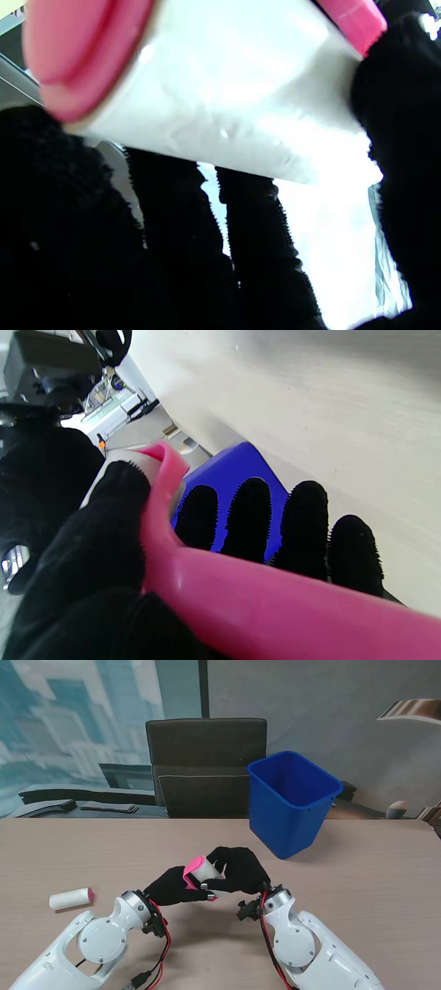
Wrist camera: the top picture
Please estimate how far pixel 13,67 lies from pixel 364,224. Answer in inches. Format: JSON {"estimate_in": 34}
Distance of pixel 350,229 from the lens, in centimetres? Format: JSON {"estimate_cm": 83}
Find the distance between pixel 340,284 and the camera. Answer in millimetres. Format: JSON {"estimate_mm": 723}
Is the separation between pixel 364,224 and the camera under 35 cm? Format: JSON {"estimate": false}
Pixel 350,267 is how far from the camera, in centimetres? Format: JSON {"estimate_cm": 77}
